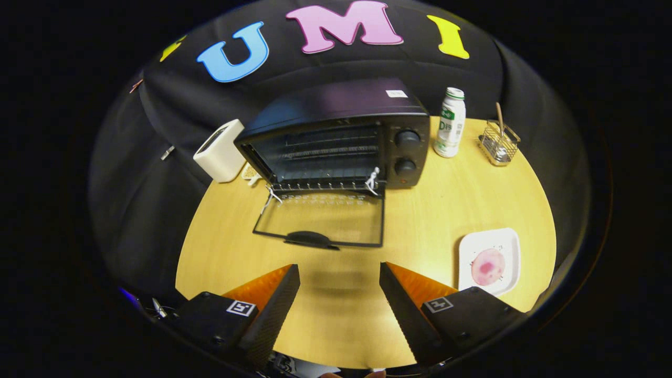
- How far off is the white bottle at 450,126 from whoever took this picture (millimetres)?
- Roughly 297mm.
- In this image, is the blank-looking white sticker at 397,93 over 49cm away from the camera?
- No.
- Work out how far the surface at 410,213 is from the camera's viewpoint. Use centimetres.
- Roughly 31.4cm.
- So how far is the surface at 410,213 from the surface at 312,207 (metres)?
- Roughly 0.209m.
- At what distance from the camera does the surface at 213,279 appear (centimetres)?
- Roughly 32.8cm.
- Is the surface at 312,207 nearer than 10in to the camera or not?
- No.
